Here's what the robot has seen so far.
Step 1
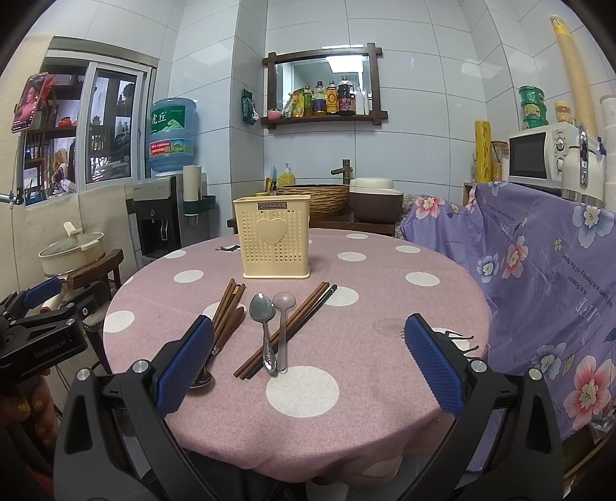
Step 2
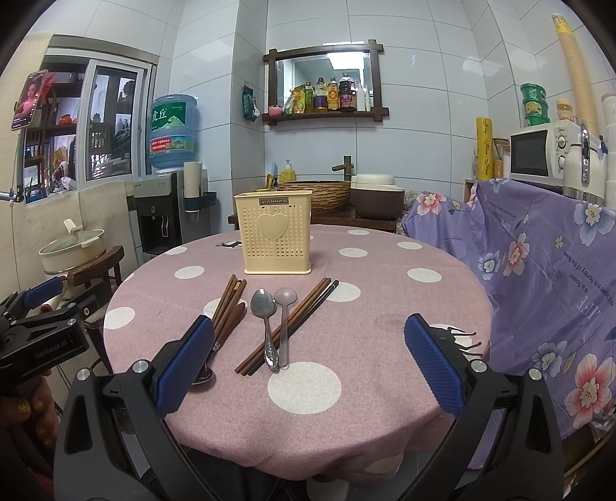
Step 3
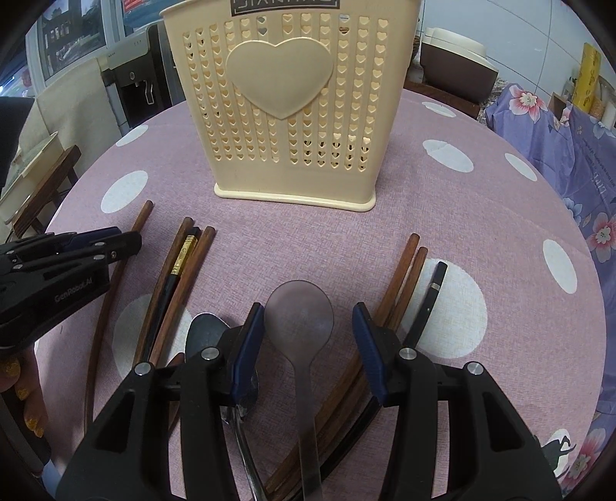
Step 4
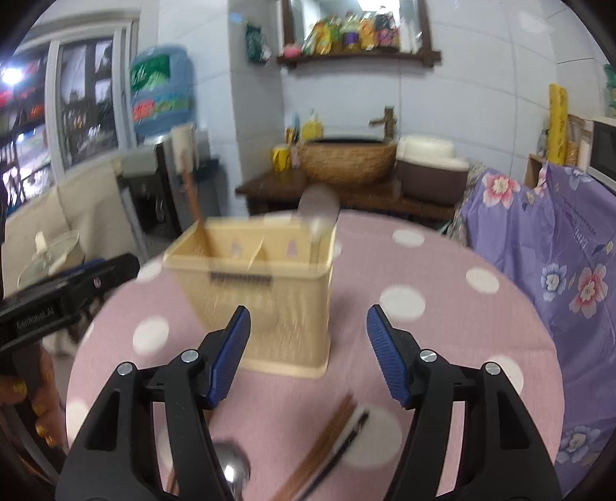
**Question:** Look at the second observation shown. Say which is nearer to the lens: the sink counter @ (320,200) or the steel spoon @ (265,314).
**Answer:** steel spoon

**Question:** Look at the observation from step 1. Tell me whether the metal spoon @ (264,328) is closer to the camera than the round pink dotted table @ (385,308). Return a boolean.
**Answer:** True

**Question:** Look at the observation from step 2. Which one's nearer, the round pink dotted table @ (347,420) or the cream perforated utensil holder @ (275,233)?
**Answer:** round pink dotted table

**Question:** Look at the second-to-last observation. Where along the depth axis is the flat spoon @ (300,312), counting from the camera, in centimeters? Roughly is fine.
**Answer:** 12

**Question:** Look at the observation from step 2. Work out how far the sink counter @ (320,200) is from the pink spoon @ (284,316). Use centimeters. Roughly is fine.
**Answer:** 79

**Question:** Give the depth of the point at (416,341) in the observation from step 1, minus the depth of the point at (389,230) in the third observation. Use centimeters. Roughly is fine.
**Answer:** -7

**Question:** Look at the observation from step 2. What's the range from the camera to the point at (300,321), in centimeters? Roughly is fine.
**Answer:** 31

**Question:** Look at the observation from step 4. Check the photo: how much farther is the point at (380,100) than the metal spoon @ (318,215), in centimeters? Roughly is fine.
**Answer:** 69

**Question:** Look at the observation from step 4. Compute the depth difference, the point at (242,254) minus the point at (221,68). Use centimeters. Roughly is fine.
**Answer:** -44

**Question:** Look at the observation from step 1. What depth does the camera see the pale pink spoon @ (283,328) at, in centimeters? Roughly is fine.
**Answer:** 29

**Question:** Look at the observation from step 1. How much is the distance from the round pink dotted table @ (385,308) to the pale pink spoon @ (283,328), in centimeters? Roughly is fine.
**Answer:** 16

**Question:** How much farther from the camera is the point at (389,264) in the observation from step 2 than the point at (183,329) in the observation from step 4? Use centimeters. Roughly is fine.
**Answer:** 20

